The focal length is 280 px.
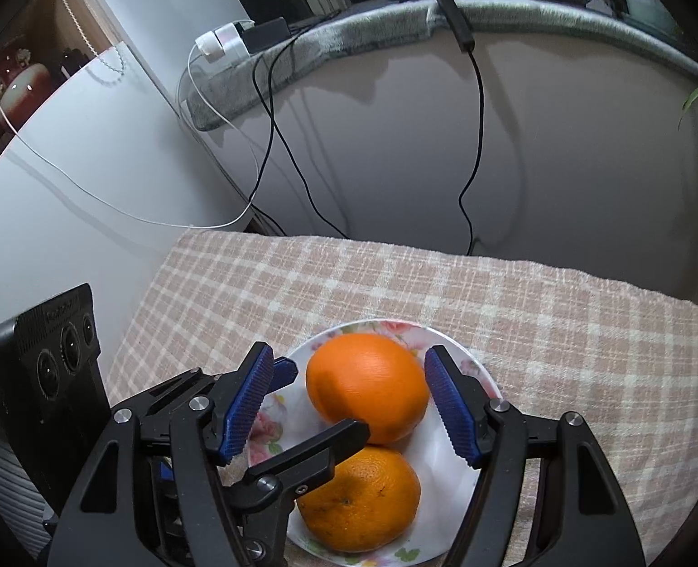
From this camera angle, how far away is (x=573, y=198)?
25.7cm

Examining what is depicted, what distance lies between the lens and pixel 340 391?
14.1cm

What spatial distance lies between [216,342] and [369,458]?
0.223 m

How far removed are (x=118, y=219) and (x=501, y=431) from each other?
1.757ft

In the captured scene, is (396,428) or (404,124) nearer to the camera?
(396,428)

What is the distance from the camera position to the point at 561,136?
203 millimetres

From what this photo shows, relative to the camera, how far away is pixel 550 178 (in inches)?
10.04

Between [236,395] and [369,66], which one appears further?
[369,66]

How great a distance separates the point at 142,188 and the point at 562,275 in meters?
0.595

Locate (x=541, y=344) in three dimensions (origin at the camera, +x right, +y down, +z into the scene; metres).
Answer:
(0.144, 0.047, 0.170)

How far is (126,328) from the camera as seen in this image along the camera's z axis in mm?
376

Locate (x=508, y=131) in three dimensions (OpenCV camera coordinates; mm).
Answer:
(175, -165, 236)

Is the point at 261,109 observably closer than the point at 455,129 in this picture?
No

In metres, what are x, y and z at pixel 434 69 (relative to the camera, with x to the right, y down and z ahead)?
(0.087, -0.215, 0.210)

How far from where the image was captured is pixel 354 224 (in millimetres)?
515

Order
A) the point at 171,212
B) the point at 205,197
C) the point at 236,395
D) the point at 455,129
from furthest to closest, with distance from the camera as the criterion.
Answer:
the point at 205,197, the point at 171,212, the point at 455,129, the point at 236,395

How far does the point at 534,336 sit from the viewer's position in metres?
0.175

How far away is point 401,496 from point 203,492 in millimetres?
113

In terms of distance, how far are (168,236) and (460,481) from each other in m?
0.550

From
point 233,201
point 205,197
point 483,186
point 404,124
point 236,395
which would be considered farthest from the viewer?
point 233,201

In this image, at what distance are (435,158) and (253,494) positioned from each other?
0.364 metres

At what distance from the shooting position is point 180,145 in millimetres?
410

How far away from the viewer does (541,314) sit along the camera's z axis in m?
0.181
